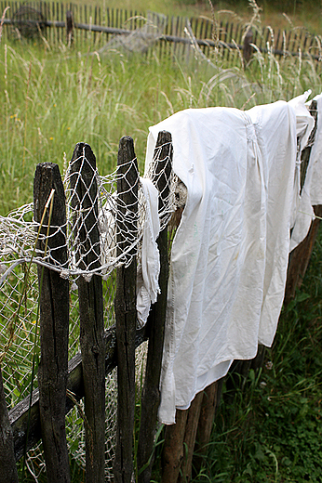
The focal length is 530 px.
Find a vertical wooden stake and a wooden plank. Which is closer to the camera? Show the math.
Vertical wooden stake: at (207, 421), depth ≈ 143.0 cm
Wooden plank: at (71, 385), depth ≈ 91.0 cm
Comparison: 91.0 < 143.0
Closer: wooden plank
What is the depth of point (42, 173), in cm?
74.3
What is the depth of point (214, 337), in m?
1.216
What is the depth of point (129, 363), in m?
1.019
